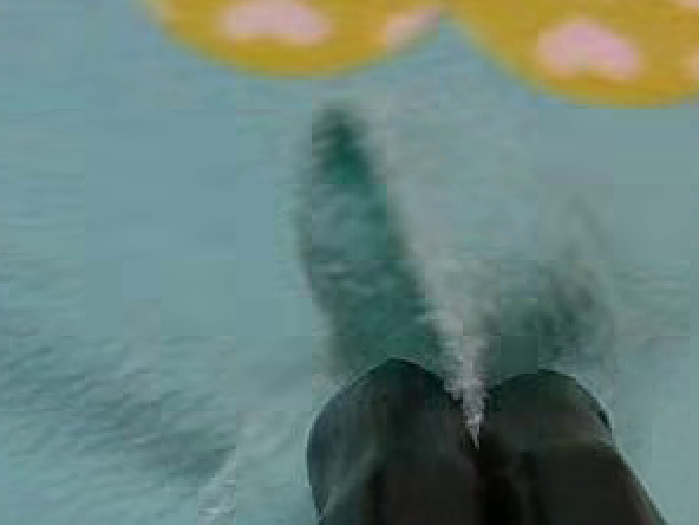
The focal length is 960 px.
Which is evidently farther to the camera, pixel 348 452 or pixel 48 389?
pixel 48 389

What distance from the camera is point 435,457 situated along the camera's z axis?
0.076 m

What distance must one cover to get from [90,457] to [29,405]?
0.012 meters

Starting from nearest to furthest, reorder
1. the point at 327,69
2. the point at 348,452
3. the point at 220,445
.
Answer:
the point at 348,452, the point at 220,445, the point at 327,69

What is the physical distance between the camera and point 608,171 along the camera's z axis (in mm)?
170

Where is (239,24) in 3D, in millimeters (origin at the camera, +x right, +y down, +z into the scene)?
(-21, -46, 197)

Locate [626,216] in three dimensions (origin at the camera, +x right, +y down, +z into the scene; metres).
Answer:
(0.046, -0.007, 0.161)

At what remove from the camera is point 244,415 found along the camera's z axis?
0.124m

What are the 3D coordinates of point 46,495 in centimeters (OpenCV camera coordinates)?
(-3.7, 2.8, 11.6)

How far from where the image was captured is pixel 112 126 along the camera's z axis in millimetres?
171

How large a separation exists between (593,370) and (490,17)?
0.096m

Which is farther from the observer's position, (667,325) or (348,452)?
(667,325)

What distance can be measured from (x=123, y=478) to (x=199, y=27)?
10.5cm

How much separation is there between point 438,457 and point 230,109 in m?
0.112

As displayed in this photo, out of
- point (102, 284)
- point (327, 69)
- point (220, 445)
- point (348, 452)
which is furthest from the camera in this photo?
point (327, 69)

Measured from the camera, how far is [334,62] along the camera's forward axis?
189 mm

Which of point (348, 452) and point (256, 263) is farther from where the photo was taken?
point (256, 263)

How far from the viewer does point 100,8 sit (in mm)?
198

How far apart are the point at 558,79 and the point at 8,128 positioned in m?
0.102

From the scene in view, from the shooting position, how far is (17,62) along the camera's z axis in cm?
18.4

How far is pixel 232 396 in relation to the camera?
0.126 m

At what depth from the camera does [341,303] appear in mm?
136
